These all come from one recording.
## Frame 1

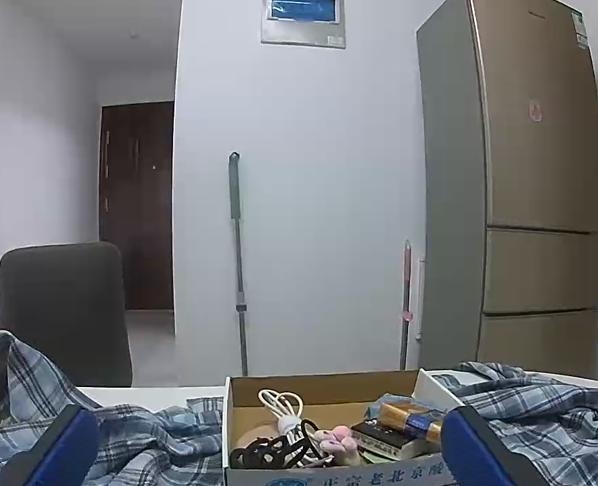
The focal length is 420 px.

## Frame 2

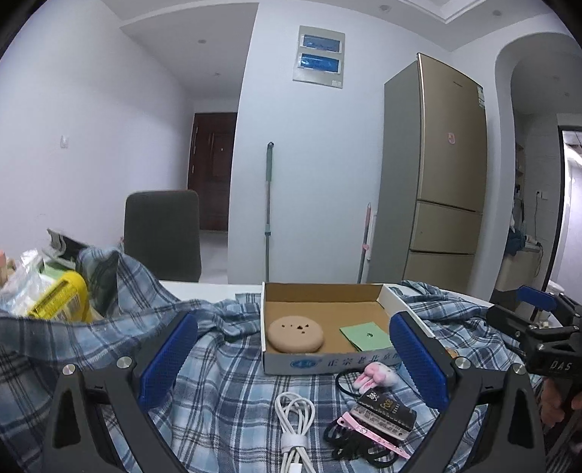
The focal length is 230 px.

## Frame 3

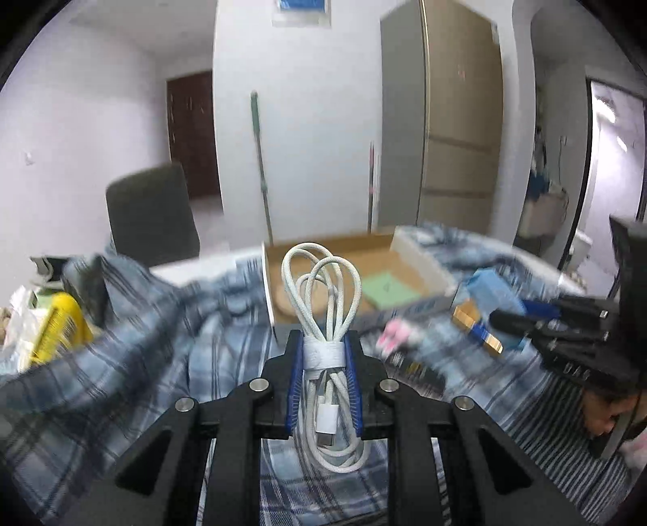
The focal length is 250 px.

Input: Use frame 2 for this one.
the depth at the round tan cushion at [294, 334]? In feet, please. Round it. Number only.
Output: 1
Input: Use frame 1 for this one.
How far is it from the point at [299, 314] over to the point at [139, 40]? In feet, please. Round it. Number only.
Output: 9
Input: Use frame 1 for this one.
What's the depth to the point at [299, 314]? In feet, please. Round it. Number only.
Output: 5
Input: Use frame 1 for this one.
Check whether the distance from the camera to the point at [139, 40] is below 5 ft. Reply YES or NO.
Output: NO
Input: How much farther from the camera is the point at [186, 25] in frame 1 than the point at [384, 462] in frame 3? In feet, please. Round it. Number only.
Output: 4
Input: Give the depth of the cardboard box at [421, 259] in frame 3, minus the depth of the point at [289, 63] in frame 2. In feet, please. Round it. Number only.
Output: -3
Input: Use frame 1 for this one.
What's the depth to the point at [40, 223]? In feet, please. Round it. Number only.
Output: 9
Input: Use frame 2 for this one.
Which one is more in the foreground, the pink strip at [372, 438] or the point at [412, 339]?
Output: point at [412, 339]
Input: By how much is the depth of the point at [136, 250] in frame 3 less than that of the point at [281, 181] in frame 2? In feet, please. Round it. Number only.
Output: 2
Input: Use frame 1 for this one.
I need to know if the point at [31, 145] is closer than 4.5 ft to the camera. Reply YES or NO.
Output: NO
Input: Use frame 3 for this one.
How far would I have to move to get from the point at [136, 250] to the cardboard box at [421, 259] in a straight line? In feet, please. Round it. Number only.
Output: 3
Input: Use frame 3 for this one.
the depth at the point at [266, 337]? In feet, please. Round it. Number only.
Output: 1
